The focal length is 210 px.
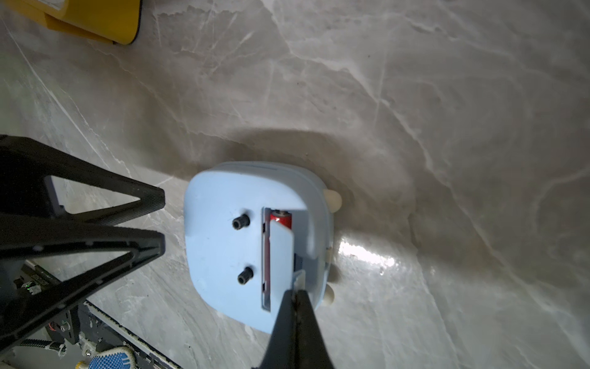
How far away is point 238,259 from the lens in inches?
4.62

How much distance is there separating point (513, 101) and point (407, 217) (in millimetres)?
67

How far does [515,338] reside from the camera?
10.8cm

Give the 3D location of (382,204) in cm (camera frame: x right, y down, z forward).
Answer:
(5.2, 1.1, 12.1)

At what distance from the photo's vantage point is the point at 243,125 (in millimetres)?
148

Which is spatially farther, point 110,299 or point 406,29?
point 110,299

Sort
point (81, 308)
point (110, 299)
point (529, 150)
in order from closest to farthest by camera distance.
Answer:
point (529, 150) → point (110, 299) → point (81, 308)

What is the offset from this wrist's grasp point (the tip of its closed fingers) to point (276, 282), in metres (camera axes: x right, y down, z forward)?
(-0.009, -0.005, 0.008)

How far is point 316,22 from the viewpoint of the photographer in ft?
0.387

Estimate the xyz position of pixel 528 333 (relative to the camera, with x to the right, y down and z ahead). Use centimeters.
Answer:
(11.9, 7.1, 10.5)

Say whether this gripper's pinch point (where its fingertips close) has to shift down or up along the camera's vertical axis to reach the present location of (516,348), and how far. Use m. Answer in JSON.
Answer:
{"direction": "down", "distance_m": 0.030}

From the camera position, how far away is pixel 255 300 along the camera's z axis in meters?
0.118

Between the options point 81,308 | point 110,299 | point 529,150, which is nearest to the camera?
point 529,150

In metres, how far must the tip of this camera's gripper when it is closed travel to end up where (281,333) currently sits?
0.027

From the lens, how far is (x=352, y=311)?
14.1 centimetres

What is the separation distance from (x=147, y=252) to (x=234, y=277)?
5.0cm

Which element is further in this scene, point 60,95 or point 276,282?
point 60,95

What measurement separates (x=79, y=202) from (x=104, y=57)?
175 millimetres

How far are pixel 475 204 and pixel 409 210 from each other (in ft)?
0.097

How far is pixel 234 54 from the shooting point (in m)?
0.141

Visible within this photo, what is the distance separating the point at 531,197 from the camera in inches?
3.77

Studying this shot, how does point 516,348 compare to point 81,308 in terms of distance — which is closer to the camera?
point 516,348

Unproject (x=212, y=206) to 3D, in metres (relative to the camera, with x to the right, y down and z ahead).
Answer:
(-0.046, 0.012, 0.118)

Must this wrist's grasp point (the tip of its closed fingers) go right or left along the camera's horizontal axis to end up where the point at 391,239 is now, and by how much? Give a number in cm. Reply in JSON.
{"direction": "right", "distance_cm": 5.7}

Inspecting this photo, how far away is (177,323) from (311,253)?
0.700ft

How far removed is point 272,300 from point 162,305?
0.193 meters

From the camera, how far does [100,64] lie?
19.8 centimetres
